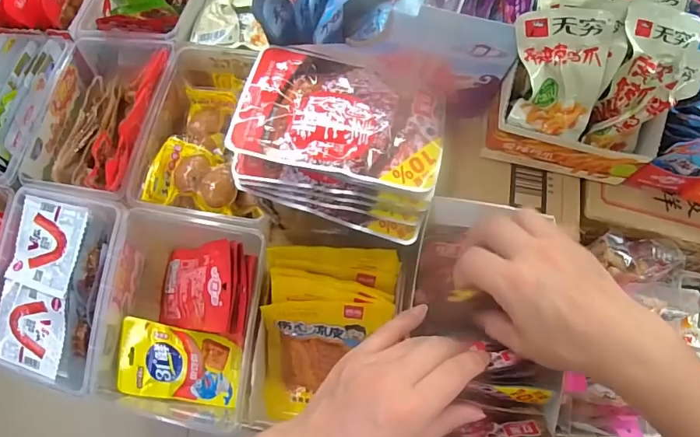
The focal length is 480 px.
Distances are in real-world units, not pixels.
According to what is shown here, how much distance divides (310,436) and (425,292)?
0.628ft

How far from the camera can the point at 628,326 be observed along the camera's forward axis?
0.241 metres

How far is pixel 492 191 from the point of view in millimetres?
405

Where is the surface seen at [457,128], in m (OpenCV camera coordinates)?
(0.093, -0.080, 0.410)

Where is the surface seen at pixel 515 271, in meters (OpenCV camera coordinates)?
(0.099, 0.032, 0.276)

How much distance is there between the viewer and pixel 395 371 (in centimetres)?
27.2

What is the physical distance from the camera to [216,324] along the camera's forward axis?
452 millimetres

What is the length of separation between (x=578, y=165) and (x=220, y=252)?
0.344 meters

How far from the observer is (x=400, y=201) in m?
0.368

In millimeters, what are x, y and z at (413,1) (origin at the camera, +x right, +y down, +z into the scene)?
(37, -146, 296)

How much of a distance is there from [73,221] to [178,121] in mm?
192

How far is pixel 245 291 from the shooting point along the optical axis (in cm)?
44.3

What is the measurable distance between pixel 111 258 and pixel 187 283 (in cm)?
8.7

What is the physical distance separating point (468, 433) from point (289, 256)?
222mm

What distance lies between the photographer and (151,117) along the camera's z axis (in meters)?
0.478

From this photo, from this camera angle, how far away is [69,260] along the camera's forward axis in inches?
17.08

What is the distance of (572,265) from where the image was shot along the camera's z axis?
0.882 ft

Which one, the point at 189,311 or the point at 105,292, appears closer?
the point at 105,292

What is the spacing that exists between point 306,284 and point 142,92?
26.3 centimetres
